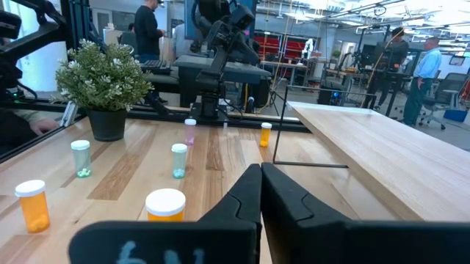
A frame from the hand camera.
### Horizontal alignment with the white cap seen at column 165, row 201 requires moving which way, left or right?
1: right
2: left
2

### Looking at the image, how far left or right of the fingertips is the small orange bottle seen at column 30, row 190?
1: 25 centimetres right
2: 25 centimetres left
2

### How far must the end effector move forward until its tips are level with the white cap seen at column 165, row 201?
1: 22 centimetres
2: 13 centimetres
2

### What forward distance along the tool axis separates the fingertips from the small orange bottle seen at column 30, row 190?
1: 25 centimetres
2: 14 centimetres
2

### tell me up or down in the wrist image to point at the small orange bottle seen at column 30, row 190
1: up
2: down
2

### up/down in my cam frame to face the white cap seen at column 165, row 201
1: down
2: up
1

